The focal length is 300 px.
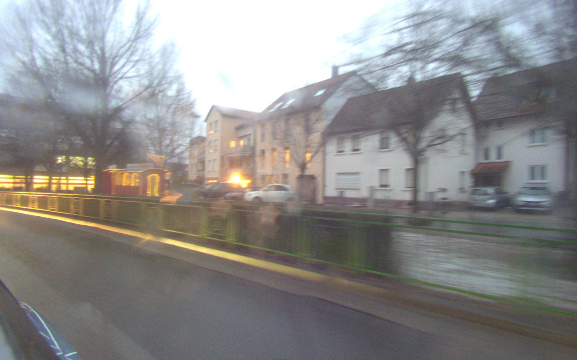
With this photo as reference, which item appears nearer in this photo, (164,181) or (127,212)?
(127,212)

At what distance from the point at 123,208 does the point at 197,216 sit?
13.3ft

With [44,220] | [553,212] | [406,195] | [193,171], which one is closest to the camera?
[44,220]

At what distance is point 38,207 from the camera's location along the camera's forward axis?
15.4m

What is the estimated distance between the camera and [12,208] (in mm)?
16929

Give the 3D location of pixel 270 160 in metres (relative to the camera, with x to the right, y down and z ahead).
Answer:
(-1.45, -1.92, 32.94)

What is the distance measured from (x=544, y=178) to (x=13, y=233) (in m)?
29.7

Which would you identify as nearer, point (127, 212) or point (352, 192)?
point (127, 212)

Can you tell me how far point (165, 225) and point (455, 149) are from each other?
22.0 meters

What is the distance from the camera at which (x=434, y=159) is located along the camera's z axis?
21193 mm

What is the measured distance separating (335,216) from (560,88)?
167 inches

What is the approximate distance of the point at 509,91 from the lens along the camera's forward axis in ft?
19.1

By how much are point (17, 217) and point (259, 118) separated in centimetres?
2392

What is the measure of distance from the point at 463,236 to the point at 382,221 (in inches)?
217

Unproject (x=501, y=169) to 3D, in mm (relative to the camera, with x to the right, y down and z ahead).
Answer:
(16235, -658, 22379)

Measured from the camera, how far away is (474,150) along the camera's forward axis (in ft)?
79.5

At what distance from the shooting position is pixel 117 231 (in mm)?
9160

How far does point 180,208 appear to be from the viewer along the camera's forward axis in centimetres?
793

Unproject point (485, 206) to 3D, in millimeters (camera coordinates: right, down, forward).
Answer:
(13360, 1805, 19908)

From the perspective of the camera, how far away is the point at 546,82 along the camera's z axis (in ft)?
16.8

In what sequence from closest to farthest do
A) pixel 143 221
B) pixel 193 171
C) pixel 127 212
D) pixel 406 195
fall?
pixel 143 221 → pixel 127 212 → pixel 406 195 → pixel 193 171

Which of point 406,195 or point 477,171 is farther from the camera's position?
point 477,171

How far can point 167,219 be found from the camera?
27.2 feet
